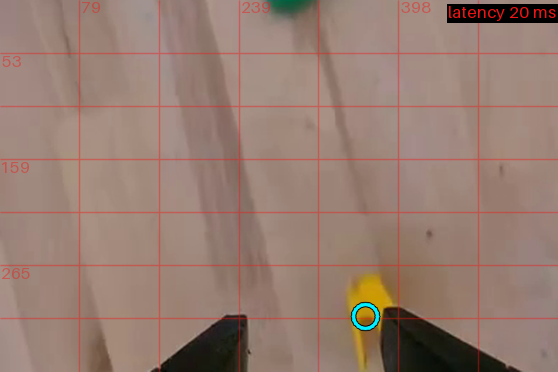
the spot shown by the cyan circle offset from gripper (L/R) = Right: 0.03 m.
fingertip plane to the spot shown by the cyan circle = 0.07 m.
